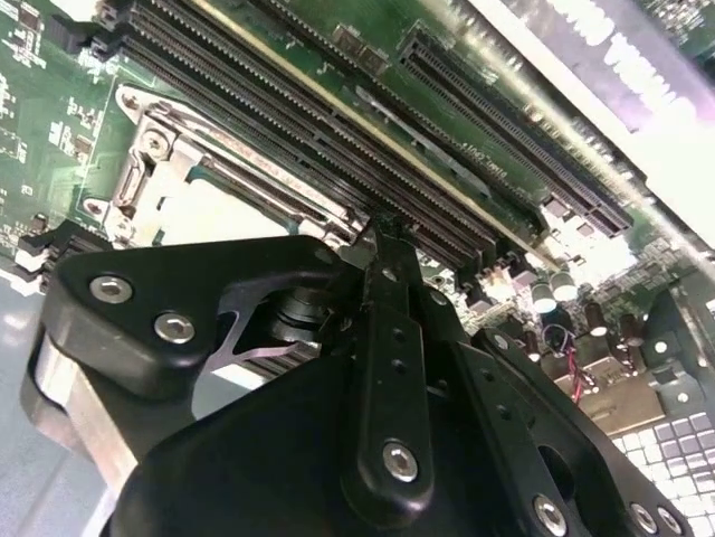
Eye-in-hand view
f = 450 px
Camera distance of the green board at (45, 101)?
approx. 145 mm
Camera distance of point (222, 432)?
approx. 62 mm
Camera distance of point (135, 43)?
approx. 123 mm
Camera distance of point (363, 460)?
approx. 60 mm
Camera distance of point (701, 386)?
approx. 157 mm
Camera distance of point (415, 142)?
approx. 136 mm
